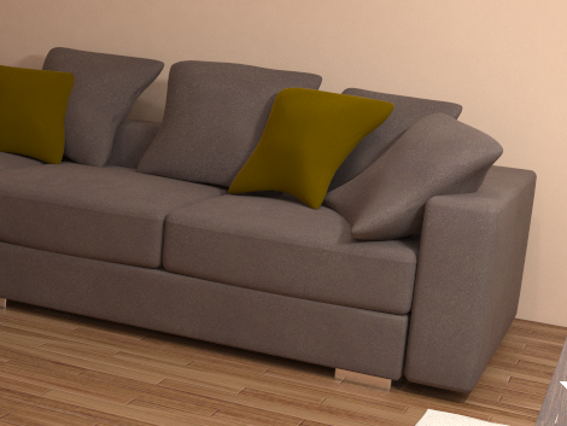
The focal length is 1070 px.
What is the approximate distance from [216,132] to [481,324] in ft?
5.33

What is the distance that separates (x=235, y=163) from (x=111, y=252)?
81cm

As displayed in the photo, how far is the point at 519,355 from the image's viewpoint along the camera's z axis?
4.72m

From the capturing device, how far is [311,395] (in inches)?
156

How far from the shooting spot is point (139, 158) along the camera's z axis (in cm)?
537

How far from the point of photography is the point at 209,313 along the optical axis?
426cm

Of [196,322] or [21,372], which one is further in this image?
[196,322]

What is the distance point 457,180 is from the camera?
13.0 feet

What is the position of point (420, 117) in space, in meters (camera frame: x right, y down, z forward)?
(0.58, -0.41, 4.64)

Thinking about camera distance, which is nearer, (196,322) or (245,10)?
(196,322)

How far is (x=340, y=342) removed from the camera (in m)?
4.10

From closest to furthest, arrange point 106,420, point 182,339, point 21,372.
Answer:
point 106,420 → point 21,372 → point 182,339

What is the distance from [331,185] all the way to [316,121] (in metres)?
0.37

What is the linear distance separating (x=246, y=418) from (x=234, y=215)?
94cm

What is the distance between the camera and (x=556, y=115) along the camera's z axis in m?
5.14

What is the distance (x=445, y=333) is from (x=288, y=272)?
629mm

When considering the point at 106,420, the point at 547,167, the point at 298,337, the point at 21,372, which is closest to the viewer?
the point at 106,420

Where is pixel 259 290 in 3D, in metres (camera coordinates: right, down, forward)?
(-0.09, 0.30, 4.18)

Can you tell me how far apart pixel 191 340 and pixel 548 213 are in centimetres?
189

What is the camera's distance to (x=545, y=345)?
4.91 m

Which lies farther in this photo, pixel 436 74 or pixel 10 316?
pixel 436 74

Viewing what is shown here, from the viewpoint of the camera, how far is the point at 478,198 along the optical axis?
4.00 meters

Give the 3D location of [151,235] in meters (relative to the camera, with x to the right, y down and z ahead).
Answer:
(-0.53, 0.09, 4.30)
